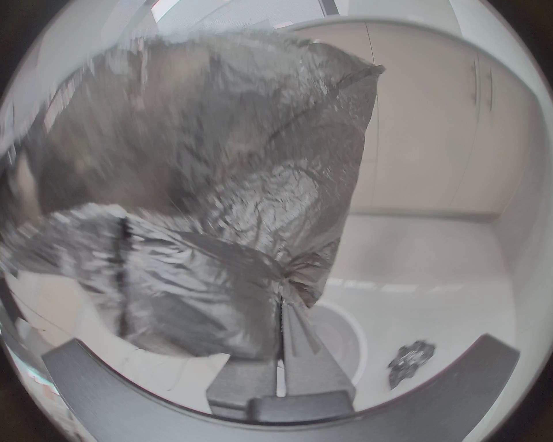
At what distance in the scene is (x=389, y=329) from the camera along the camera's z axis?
35.3 centimetres

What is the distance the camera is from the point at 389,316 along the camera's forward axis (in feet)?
1.258

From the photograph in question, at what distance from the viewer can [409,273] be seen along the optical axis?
1.459 ft

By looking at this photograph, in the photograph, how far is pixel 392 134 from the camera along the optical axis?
0.351 meters

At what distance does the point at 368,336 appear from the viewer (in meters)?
0.367

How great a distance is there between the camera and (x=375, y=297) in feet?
1.465
